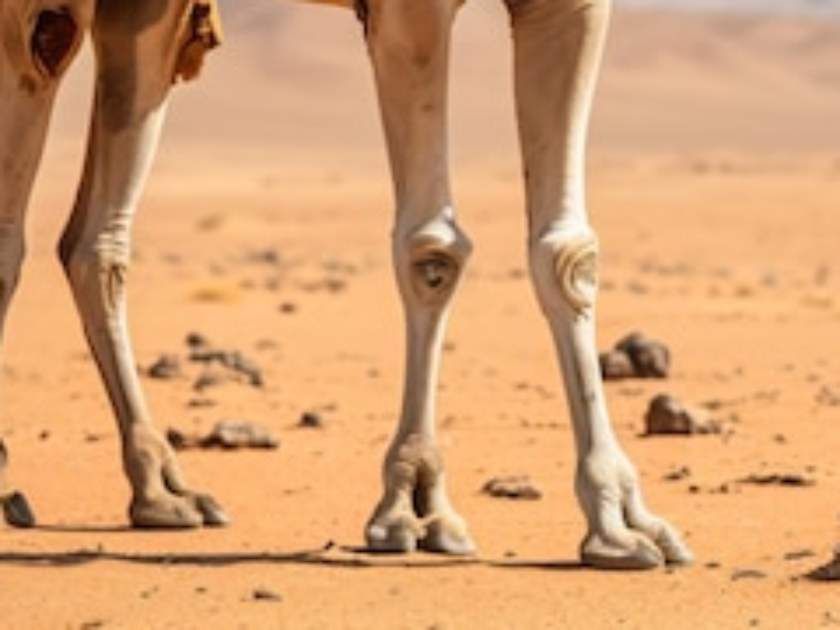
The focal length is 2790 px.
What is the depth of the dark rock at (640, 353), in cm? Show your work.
Opposite edges: (599, 356), (672, 356)
Real size ≈ 40.7 cm
Size in pixels = 672 − 599 = 73 px
Distance from the camera = focal length × real size / size in pixels = 2790 × 40.7 / 73 = 1555.5 cm
